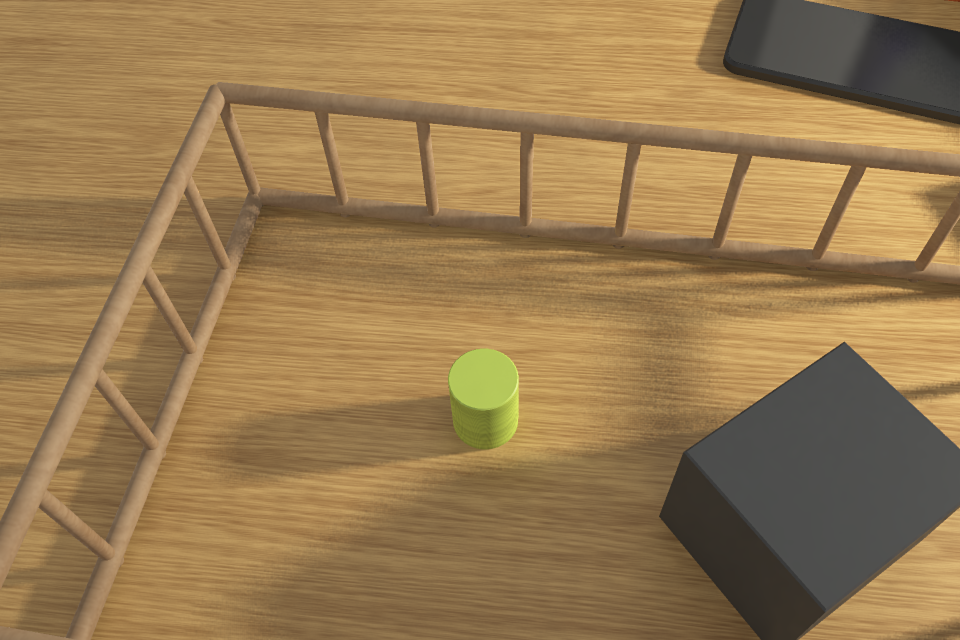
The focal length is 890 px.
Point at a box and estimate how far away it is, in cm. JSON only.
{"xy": [812, 493], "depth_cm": 30.9}
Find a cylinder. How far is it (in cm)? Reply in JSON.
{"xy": [484, 398], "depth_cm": 36.4}
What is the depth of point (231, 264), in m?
0.443
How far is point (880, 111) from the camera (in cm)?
49.9
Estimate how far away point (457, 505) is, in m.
0.380
